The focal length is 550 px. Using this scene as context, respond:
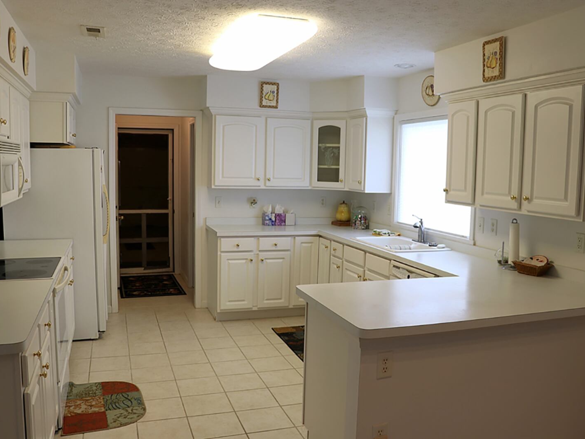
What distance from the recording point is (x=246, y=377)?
4018 mm

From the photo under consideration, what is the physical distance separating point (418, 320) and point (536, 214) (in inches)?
48.1

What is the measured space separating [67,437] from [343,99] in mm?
3970

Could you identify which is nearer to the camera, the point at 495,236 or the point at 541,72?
the point at 541,72

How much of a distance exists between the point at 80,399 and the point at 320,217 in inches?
133

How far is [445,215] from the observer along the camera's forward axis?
4.61 m

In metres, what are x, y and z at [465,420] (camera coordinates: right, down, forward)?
(0.81, 0.94, 2.54)

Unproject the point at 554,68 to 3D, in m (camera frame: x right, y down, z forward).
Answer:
(1.41, -0.81, 2.91)

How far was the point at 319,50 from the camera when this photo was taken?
13.5 feet

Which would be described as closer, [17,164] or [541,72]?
[541,72]

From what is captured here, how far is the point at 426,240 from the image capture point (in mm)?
4761

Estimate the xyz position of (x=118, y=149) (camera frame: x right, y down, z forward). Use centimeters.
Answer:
(-238, -96, 757)

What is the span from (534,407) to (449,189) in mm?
1680

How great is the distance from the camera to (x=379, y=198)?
5.69m

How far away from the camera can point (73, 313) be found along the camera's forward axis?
4402 mm

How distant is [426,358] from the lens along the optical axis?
7.94ft

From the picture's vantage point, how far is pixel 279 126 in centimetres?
573

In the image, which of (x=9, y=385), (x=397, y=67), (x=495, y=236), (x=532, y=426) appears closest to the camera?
(x=9, y=385)

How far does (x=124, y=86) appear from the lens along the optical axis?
562cm

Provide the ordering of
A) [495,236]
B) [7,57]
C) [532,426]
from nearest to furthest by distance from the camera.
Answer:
1. [532,426]
2. [7,57]
3. [495,236]

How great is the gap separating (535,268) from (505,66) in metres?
1.24

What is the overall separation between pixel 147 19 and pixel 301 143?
8.66ft

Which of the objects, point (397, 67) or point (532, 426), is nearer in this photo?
point (532, 426)
